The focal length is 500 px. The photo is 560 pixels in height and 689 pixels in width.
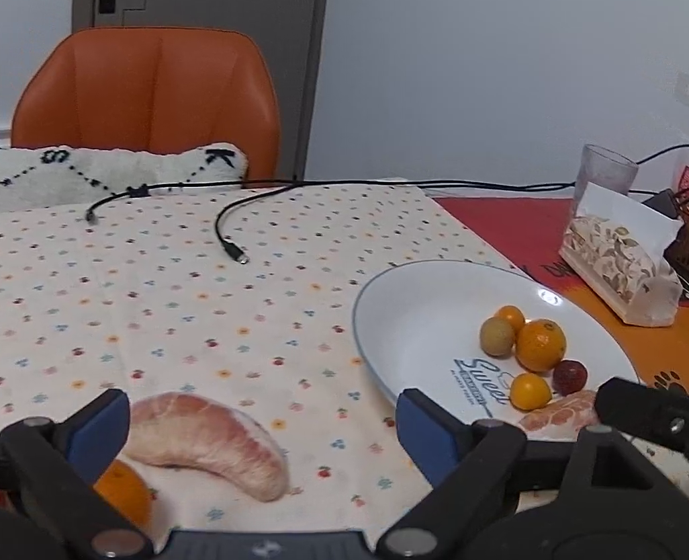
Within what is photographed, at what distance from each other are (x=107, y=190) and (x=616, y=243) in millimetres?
704

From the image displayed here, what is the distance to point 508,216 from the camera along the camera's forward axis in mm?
634

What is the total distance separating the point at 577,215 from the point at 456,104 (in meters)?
0.76

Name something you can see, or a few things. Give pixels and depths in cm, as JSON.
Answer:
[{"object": "plate", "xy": [419, 313], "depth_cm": 36.3}, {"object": "tablecloth", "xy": [3, 300], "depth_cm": 30.5}, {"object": "orange", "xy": [127, 491], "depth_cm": 17.9}, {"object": "pomelo segment", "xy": [207, 444], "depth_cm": 23.0}]

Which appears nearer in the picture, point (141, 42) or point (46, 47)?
point (141, 42)

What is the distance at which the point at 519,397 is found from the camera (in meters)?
0.30

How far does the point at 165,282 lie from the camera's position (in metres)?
0.37

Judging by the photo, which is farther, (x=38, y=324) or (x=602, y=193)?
(x=602, y=193)

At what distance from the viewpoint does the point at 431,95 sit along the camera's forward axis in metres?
1.27

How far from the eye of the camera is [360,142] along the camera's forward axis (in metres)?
1.60

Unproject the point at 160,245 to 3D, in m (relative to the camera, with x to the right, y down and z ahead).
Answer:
(-0.160, -0.031, 0.414)

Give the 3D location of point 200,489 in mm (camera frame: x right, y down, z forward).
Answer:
(-68, 103, 222)

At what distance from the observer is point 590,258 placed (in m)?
0.50

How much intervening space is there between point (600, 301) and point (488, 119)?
29.75 inches

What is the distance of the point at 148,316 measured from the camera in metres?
0.33

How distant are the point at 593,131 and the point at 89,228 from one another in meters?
0.90

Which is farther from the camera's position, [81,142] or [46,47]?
[46,47]

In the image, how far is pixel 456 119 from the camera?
3.974 ft
